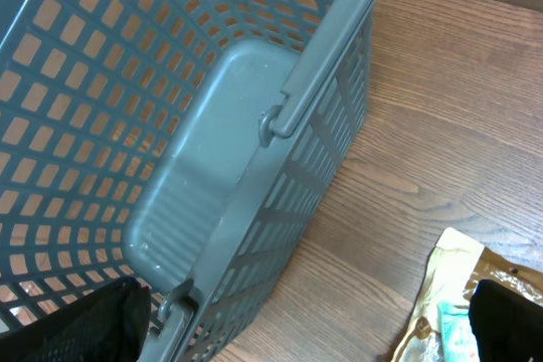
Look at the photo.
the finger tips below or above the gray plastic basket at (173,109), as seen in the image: below
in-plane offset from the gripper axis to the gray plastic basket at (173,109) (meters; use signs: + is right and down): [-0.172, 0.032]
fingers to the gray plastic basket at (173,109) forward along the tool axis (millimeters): 364
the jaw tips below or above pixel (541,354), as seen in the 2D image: above
